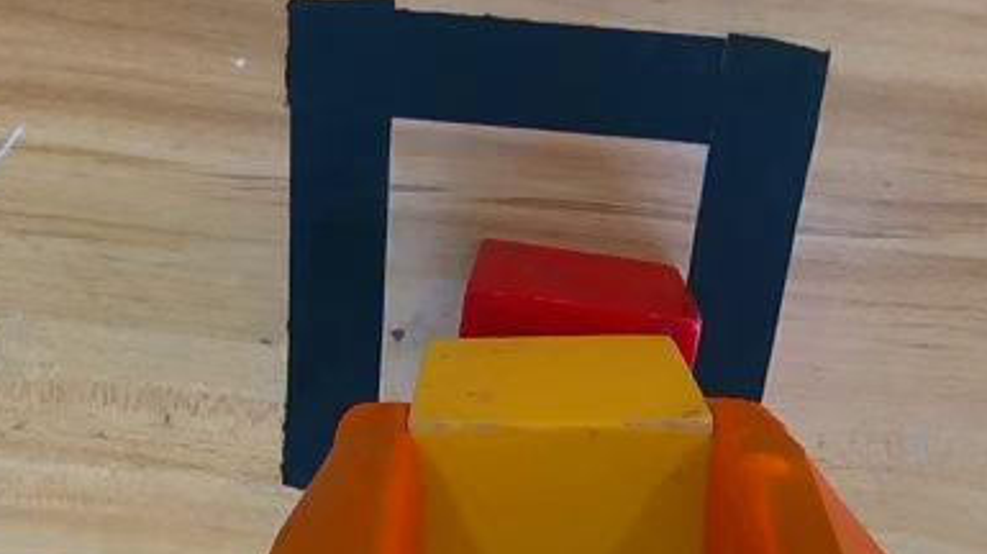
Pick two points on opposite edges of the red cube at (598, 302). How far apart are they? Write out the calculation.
True size ~ 4.0 cm
Opposite edges: (467, 286), (699, 315)
Apparent size = sqrt((699 - 467)**2 + (315 - 286)**2) = 234 px
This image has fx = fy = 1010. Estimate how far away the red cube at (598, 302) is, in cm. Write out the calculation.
Depth = focal length * true size / apparent size = 1010 * 4.0 / 234 = 17.3 cm
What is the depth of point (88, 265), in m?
0.209
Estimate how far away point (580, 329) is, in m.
0.168
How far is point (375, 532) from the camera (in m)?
0.115
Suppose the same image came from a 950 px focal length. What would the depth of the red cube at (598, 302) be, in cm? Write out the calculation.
Depth = focal length * true size / apparent size = 950 * 4.0 / 234 = 16.2 cm
